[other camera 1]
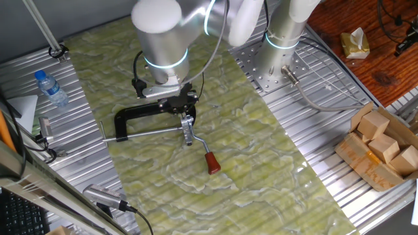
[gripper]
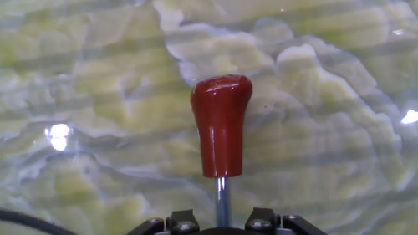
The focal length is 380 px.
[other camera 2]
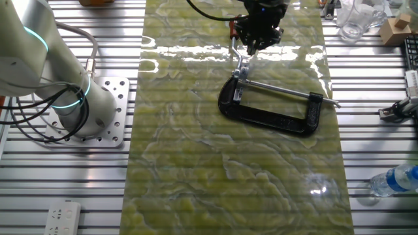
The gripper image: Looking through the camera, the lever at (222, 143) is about 26.5 centimetres away.
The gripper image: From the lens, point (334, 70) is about 30.4 centimetres away.
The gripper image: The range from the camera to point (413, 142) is 29.8 centimetres.
